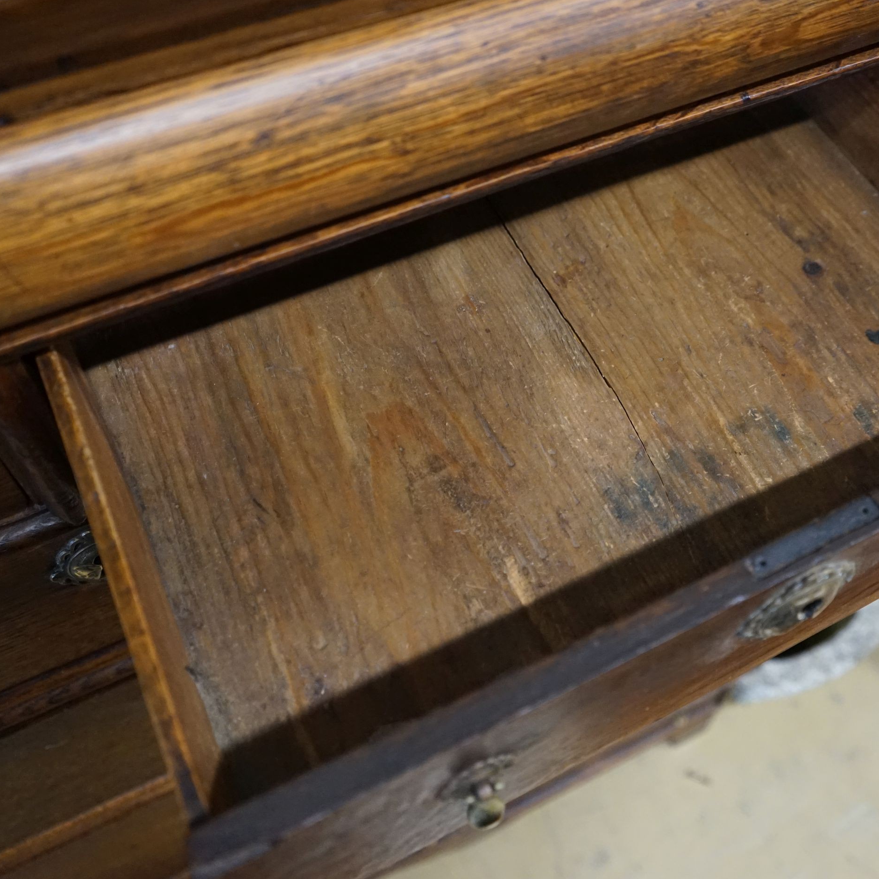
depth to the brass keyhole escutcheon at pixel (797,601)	26.5in
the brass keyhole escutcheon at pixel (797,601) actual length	2.9in
